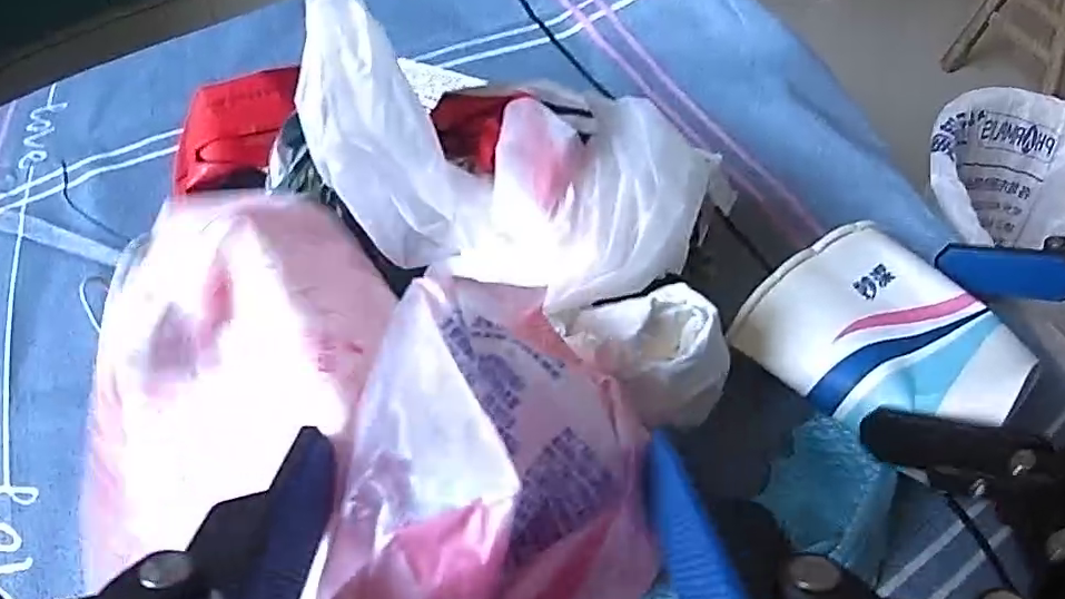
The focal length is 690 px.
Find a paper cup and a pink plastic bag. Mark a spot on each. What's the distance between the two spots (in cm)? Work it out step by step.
Paper cup: at (857, 324), depth ≈ 18.0 cm
Pink plastic bag: at (492, 530), depth ≈ 9.4 cm
Offset across the image ≈ 11.0 cm
Depth offset = 18.0 − 9.4 = 8.6 cm
Straight-line distance = √(offset across the image² + depth offset²) = √(11.0² + 8.6²) = 14.0 cm
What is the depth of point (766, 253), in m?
0.247
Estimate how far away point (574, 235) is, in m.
0.159
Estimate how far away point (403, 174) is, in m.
0.157
